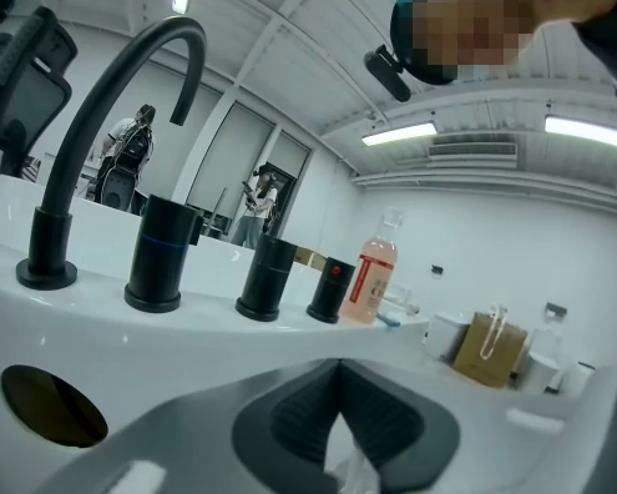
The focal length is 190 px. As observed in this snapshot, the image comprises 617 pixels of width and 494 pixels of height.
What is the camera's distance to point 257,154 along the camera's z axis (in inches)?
118.66

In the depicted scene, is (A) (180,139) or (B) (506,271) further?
(A) (180,139)

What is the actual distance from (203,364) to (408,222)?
3.43m

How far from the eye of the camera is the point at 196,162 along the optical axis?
244.9cm

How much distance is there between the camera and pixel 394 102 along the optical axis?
1.90 metres

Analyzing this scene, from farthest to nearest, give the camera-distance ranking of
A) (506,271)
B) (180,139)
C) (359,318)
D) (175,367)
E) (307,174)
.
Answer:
(307,174), (180,139), (506,271), (359,318), (175,367)

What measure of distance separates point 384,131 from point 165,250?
9.327 feet

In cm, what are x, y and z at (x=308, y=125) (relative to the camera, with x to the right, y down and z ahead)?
(-4.2, -209.3, 296.8)

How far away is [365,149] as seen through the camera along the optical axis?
3206 mm

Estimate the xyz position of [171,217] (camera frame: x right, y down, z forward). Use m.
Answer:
(-0.095, -0.022, 0.118)

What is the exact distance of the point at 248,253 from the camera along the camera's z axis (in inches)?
32.59

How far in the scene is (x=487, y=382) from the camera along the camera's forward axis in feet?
3.10

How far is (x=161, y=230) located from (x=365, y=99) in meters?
2.61

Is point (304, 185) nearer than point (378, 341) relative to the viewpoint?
No

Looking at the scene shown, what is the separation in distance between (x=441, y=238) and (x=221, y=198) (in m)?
2.92

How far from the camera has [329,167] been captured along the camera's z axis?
3.58 meters

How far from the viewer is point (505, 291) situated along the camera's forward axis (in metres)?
1.56
